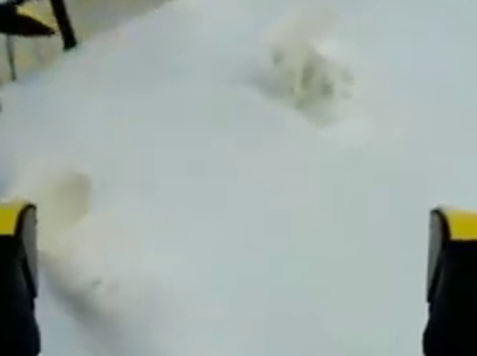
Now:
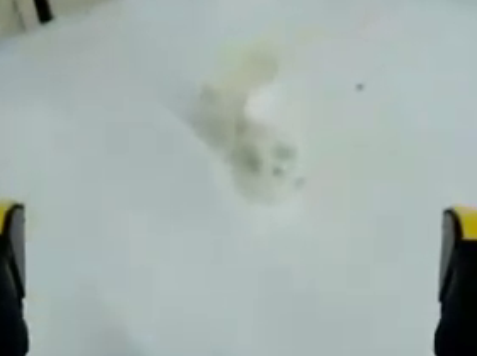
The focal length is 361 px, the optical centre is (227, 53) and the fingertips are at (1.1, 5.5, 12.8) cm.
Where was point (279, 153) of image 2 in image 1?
[345, 77]
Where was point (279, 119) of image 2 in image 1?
[339, 56]
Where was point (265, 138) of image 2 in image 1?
[335, 66]
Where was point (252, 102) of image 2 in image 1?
[319, 47]
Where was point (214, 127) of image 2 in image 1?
[280, 84]
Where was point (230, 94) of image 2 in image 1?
[296, 48]
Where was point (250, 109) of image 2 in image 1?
[319, 50]
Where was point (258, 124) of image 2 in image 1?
[328, 59]
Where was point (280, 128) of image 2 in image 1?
[343, 61]
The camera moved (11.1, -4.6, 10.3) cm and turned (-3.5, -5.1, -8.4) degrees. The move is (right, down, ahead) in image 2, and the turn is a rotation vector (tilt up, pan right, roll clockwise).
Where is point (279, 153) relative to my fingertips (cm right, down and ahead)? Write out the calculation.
In image 1: (345, 77)
Lens distortion: small
Without the rotation = (345, 77) rotated by (3.5, 5.1, 8.4) degrees = (378, 75)
Parallax in x = 378 − 279 = 99 px
Pixels from centre = 378 − 227 = 151 px
Depth = (focal length × move right − pixels from centre × move ahead) ÷ parallax = (361 × 11.1 − 151 × 10.3) ÷ 99 = (4007.1 − 1555.3) ÷ 99 = 2451.8 ÷ 99 = 24.8 cm
Right of the camera ≈ 3.6 cm
Down from the camera ≈ 7.1 cm
From the fingertips = (right, down, depth) − fingertips = (3.6, 7.1, 24.8) − (1.1, 5.5, 12.8) = (2.5, 1.6, 12.0) cm
Would the fingertips close on that exact spot? no
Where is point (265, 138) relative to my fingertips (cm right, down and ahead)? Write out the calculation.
In image 1: (335, 66)
Lens distortion: small
Without the rotation = (335, 66) rotated by (3.5, 5.1, 8.4) degrees = (369, 63)
Parallax in x = 369 − 265 = 104 px
Pixels from centre = 369 − 227 = 142 px
Depth = (focal length × move right − pixels from centre × move ahead) ÷ parallax = (361 × 11.1 − 142 × 10.3) ÷ 104 = (4007.1 − 1462.6) ÷ 104 = 2544.5 ÷ 104 = 24.5 cm
Right of the camera = (x − centre x) × depth ÷ focal length = (265 − 227) × 24.5 ÷ 361 = 2.6 cm
Down from the camera = (y − centre y) × depth ÷ focal length = (138 − 53) × 24.5 ÷ 361 = 5.8 cm
From the fingertips = (right, down, depth) − fingertips = (2.6, 5.8, 24.5) − (1.1, 5.5, 12.8) = (1.5, 0.3, 11.7) cm
Would the fingertips close on that exact spot? no
